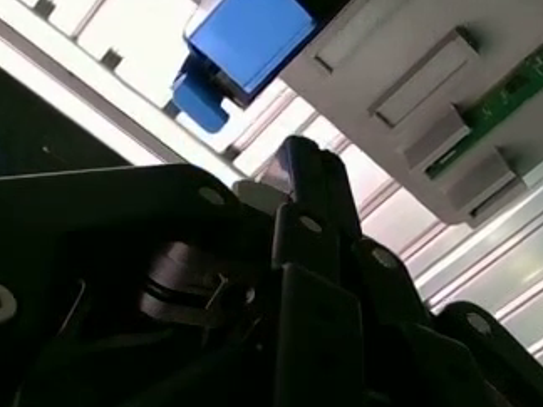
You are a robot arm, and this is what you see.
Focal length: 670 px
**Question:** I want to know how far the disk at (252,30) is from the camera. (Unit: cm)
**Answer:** 17.0 cm

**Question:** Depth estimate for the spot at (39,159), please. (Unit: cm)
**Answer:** 126.6 cm

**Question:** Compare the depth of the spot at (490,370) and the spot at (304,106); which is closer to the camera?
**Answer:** the spot at (490,370)

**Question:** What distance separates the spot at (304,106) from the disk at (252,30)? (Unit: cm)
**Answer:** 17.9 cm

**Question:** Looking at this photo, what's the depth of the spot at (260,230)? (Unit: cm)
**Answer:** 12.4 cm

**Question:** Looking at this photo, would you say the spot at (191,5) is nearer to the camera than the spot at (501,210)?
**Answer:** yes

